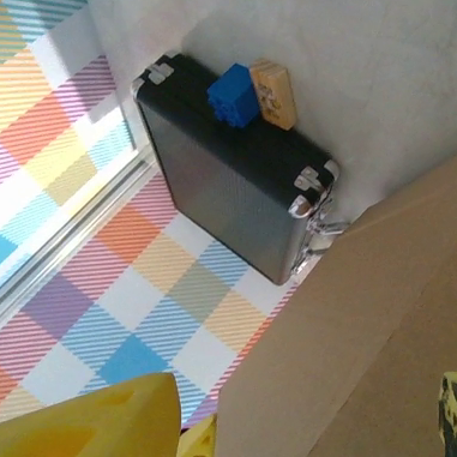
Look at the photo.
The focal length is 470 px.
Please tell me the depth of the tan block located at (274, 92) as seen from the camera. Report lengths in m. 0.382 meters
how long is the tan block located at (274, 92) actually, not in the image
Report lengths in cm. 6.3 centimeters
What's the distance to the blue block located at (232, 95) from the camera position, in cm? 39.1 centimeters
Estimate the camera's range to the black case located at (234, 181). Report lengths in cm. 44.1 centimeters
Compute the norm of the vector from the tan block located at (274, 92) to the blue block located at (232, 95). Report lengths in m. 0.037 meters
